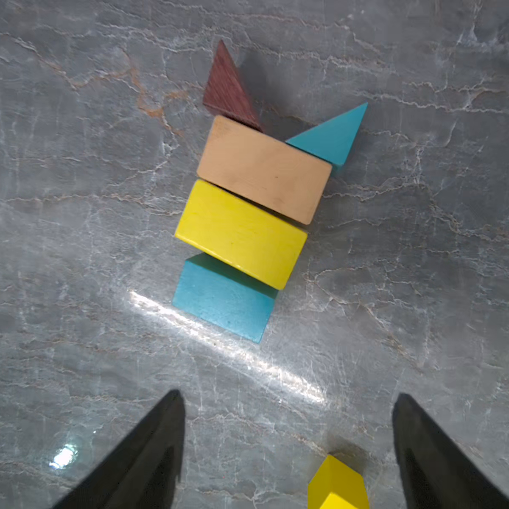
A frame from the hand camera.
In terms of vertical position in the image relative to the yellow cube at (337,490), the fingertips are further up.
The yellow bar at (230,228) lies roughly 3.1 inches from the fingertips.
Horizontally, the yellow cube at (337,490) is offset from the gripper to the right.
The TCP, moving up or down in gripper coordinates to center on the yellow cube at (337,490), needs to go 3.7 inches down.
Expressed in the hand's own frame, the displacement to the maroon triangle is 1.1 inches left, 3.4 inches up and 3.4 inches forward.
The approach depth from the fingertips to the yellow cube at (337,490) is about 0.9 inches.
